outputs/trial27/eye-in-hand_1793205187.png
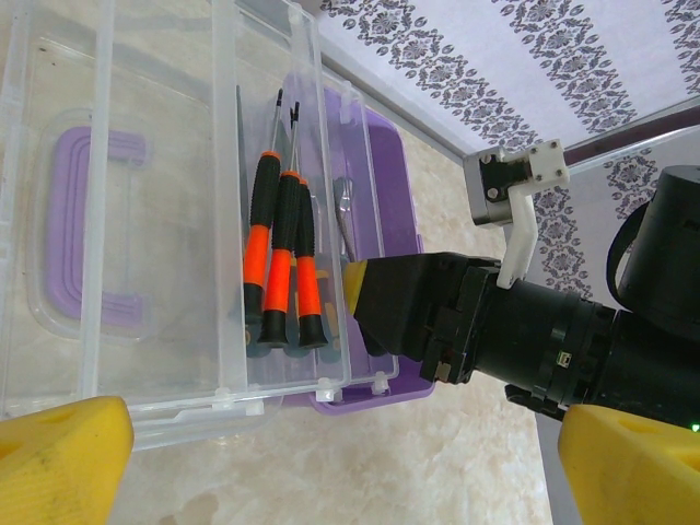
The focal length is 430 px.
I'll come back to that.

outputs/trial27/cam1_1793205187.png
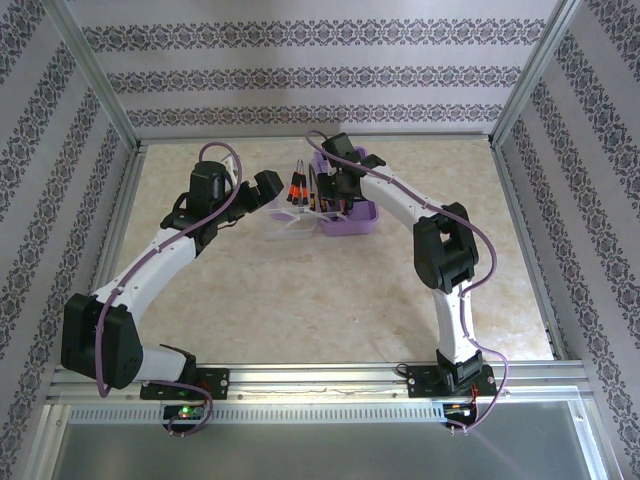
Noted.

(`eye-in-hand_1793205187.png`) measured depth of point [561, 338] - 20 centimetres.
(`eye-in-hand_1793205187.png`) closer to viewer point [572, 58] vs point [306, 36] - Point [306, 36].
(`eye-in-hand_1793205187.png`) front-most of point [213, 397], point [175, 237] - Point [213, 397].
